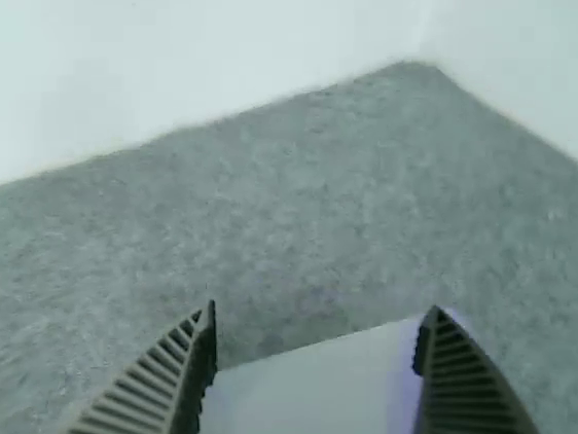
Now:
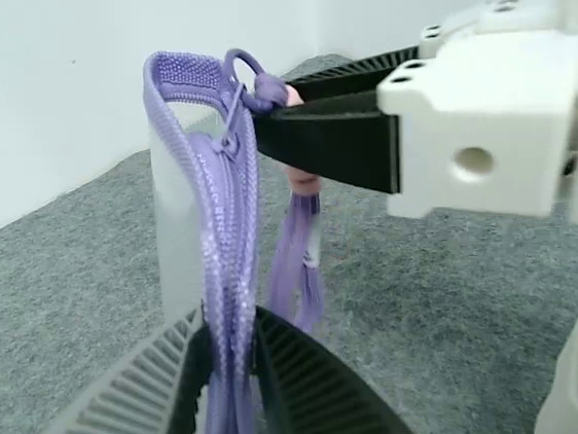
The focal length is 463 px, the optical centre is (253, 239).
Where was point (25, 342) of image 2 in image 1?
[18, 354]
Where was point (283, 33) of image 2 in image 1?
[386, 28]
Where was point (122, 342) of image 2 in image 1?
hidden
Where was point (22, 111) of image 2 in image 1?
[76, 60]
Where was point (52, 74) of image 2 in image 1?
[123, 25]
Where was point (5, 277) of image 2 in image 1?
[12, 252]
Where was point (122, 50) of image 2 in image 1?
[209, 14]
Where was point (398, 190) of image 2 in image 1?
moved
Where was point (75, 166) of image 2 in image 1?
[118, 128]
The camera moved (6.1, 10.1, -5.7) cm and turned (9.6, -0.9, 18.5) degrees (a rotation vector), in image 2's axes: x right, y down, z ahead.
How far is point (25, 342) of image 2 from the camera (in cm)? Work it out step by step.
Match in image 1: (18, 354)
Lens distortion: small
With the camera's turn undone = (18, 354) rotated by (-9.6, 0.9, -18.5) degrees = (75, 512)
Shift in y = 512 - 342 = 170 px
Pixels from centre = 512 - 239 = 273 px
Depth = (focal length * move down - pixels from centre * move ahead) / shift = (463 * 10.1 - 273 * (-5.7)) / 170 = (4676.3 - (-1556.1)) / 170 = 6232.4 / 170 = 36.7 cm
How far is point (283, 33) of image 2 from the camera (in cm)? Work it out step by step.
Match in image 1: (386, 28)
Lens distortion: small
With the camera's turn undone = (386, 28) rotated by (-9.6, 0.9, -18.5) degrees = (327, 84)
Shift in y = 84 - 33 = 51 px
Pixels from centre = 84 - 239 = -155 px
Depth = (focal length * move down - pixels from centre * move ahead) / shift = (463 * 10.1 - (-155) * (-5.7)) / 51 = (4676.3 - 883.5) / 51 = 3792.8 / 51 = 74.4 cm
